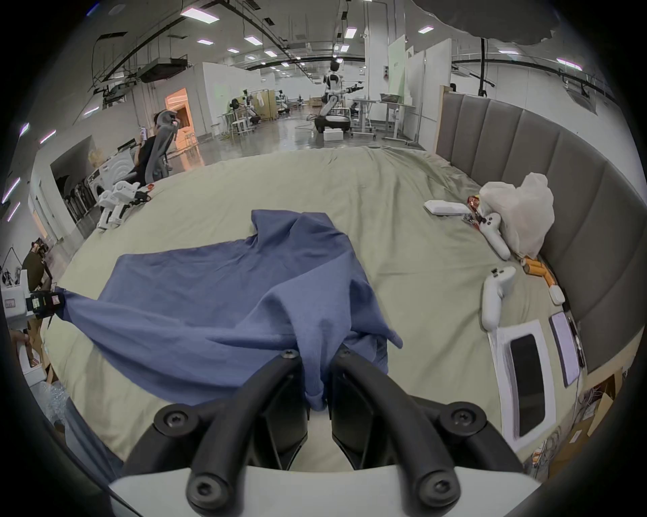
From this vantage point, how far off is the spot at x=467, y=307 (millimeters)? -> The camera is 243 millimeters from the spot at x=467, y=307.
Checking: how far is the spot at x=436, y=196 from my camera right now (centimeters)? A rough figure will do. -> 47 centimeters.
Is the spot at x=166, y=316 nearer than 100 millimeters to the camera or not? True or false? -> False.
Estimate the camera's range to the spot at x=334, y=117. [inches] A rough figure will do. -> It's 120 inches away.
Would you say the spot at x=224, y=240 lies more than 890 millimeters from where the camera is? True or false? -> False.
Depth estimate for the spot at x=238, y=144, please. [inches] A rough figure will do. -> I'd estimate 137 inches.
